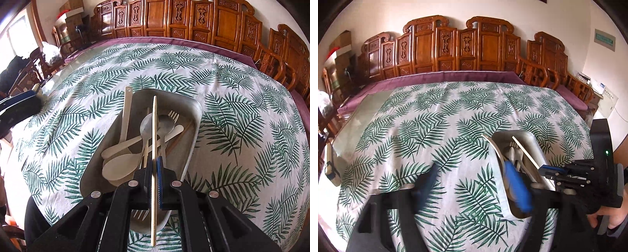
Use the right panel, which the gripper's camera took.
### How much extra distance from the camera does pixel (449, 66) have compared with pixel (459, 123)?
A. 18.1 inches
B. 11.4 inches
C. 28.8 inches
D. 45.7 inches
C

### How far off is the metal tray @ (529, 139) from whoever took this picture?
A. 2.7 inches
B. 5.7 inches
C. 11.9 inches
C

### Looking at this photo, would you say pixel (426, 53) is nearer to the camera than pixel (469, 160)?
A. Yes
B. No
B

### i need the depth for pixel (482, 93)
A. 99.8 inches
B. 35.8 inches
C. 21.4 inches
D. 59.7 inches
C

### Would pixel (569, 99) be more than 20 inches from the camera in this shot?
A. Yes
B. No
A

